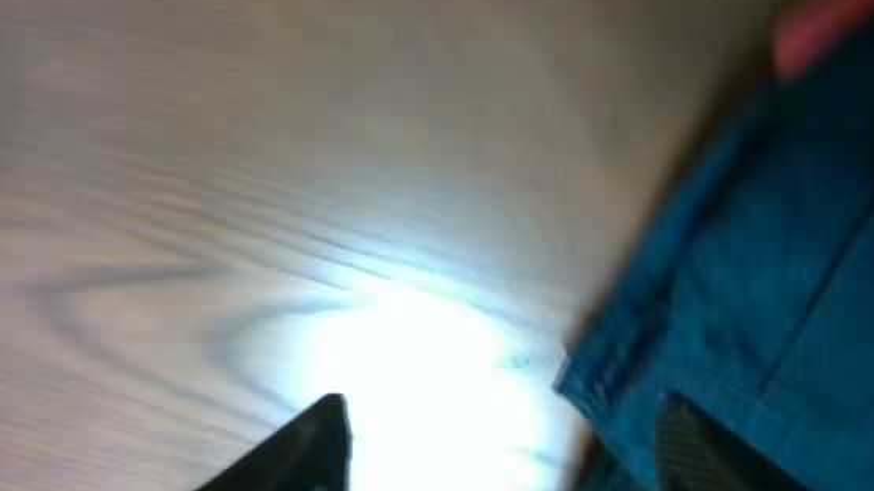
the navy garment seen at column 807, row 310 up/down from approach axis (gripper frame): down 4 cm
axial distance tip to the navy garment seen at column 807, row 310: 11 cm
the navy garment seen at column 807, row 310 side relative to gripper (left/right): right
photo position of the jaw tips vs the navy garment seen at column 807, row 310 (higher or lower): lower
